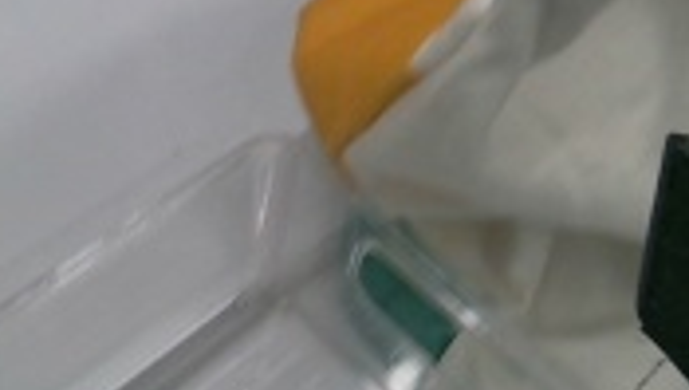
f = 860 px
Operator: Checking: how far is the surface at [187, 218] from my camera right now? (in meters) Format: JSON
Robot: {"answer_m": 0.302}
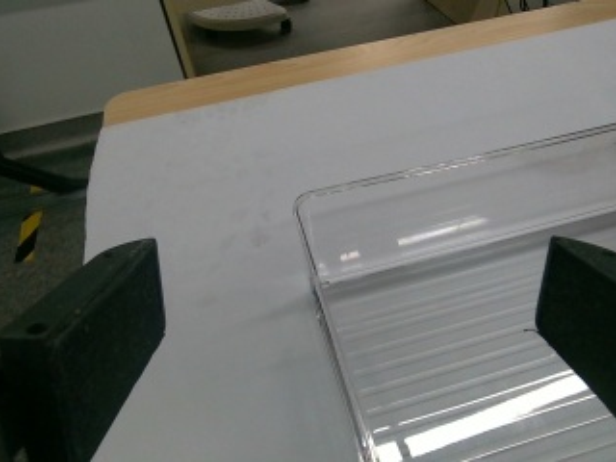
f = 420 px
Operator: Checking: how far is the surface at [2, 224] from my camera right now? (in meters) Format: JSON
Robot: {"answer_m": 1.155}
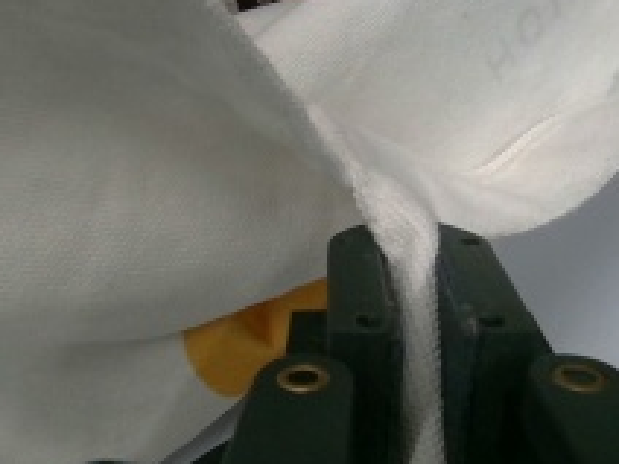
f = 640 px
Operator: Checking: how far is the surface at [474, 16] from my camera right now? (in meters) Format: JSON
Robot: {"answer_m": 0.142}
